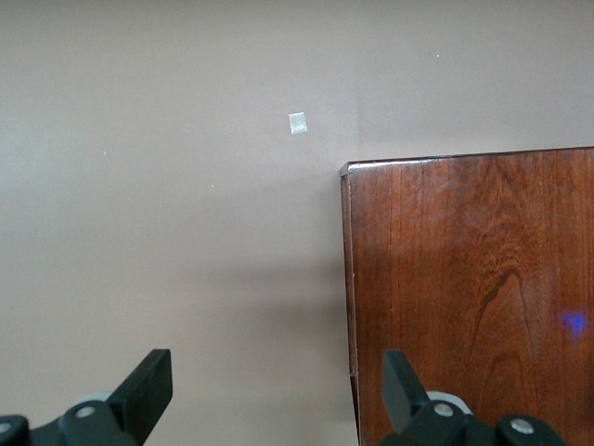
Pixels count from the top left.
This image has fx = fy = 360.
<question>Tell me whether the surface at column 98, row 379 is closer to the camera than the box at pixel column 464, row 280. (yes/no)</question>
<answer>no</answer>
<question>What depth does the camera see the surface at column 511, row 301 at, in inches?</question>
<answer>roughly 14.0 in</answer>
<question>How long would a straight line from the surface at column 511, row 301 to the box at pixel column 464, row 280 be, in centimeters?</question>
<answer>roughly 5.2 cm</answer>
